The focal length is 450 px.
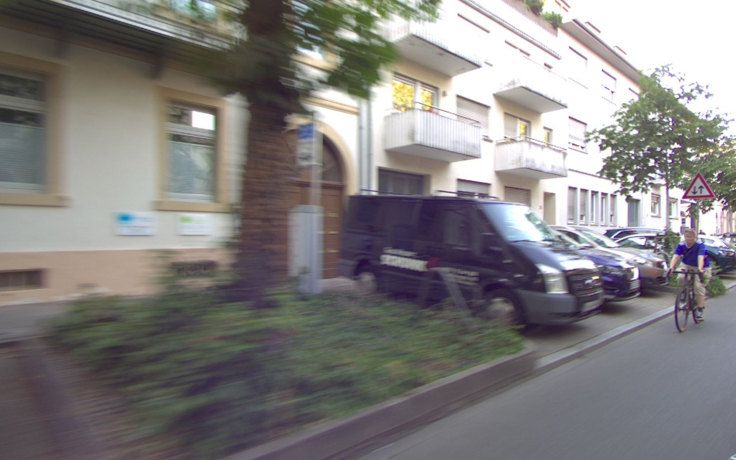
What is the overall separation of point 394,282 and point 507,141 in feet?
33.3

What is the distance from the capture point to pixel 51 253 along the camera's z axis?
7571 mm

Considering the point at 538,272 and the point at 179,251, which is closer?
the point at 179,251

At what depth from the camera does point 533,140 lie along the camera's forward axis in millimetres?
15864

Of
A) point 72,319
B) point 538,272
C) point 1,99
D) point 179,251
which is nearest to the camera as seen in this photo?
point 179,251

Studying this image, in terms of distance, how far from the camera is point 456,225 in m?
7.56

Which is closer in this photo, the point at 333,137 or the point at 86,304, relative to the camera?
the point at 86,304

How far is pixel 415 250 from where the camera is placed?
7594 mm

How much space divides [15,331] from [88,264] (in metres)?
2.33

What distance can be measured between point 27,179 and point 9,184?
9.8 inches

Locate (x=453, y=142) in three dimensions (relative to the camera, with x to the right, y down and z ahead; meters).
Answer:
(2.45, -2.41, 12.77)

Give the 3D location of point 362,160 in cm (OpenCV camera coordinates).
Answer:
(-13, -178, 1204)

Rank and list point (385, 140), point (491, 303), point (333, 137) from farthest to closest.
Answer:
point (385, 140), point (333, 137), point (491, 303)

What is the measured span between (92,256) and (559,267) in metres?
7.66

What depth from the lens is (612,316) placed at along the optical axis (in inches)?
301

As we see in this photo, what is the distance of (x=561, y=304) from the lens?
5.91m

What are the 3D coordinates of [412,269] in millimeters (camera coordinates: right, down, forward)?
(760, 645, 7618)

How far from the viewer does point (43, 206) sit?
24.6ft

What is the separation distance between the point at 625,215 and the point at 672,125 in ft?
49.2

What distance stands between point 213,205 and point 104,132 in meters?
2.25

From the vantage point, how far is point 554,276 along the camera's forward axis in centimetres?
605

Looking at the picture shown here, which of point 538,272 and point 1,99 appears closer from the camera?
point 538,272

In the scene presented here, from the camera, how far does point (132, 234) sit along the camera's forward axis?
27.5 ft
